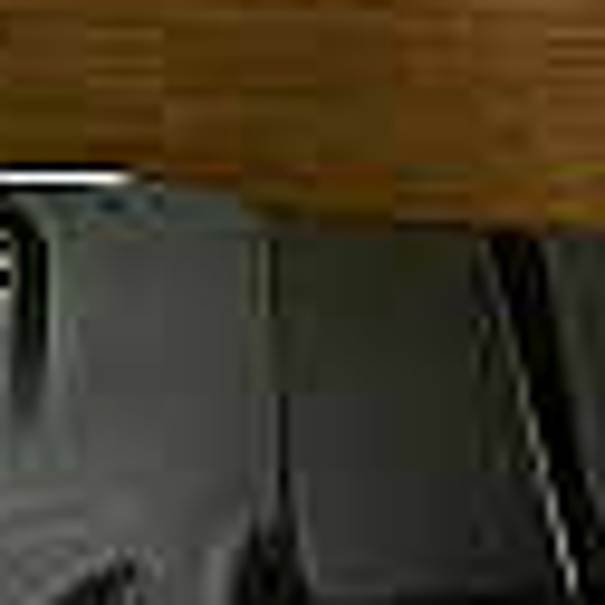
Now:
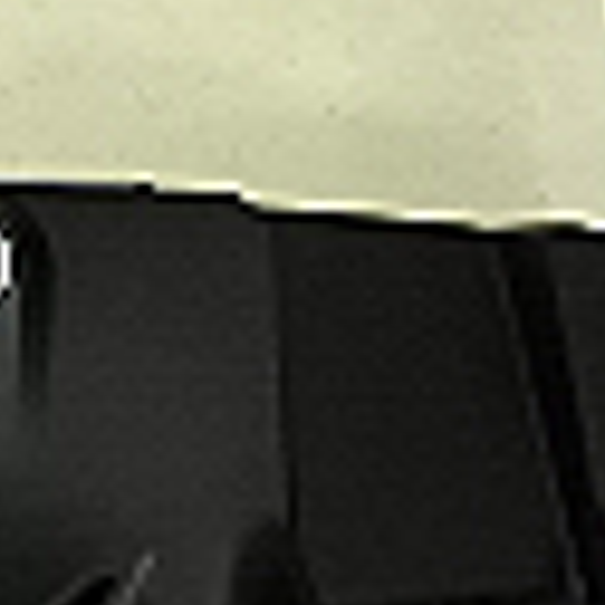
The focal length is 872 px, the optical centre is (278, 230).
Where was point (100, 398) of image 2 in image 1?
[96, 399]
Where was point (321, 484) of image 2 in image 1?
[317, 485]
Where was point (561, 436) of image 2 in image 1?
[555, 436]
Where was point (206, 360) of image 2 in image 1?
[202, 360]
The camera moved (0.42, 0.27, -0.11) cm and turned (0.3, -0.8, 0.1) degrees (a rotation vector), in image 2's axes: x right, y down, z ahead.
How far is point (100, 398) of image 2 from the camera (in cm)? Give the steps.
Same point in image 1: (96, 399)
Lens distortion: small
With the camera's turn undone = (96, 399) rotated by (-0.3, 0.8, -0.1) degrees = (109, 404)
Disparity in x = 109 − 100 = 9 px, too small to triangulate
Depth by eye ≈ 44.5 cm
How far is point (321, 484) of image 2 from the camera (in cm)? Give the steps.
Same point in image 1: (317, 485)
Lens distortion: small
With the camera's turn undone = (317, 485) rotated by (-0.3, 0.8, -0.1) degrees = (330, 490)
Disparity in x = 330 − 321 = 9 px, too small to triangulate
Depth by eye ≈ 48.8 cm
